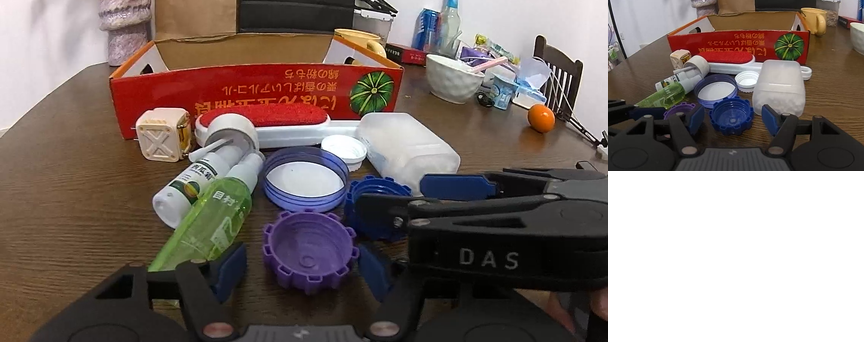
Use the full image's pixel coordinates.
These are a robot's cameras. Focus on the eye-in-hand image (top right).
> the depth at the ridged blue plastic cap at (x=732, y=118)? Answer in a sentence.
From where the picture was taken, the ridged blue plastic cap at (x=732, y=118) is about 175 mm away.
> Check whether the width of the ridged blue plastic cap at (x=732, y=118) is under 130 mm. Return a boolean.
True
